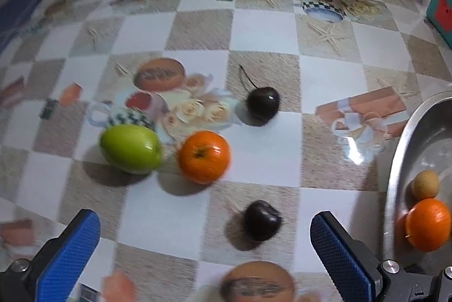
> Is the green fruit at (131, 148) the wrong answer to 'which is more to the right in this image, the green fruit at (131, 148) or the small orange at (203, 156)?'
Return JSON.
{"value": "yes"}
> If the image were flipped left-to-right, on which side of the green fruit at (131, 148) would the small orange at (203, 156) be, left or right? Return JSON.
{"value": "left"}
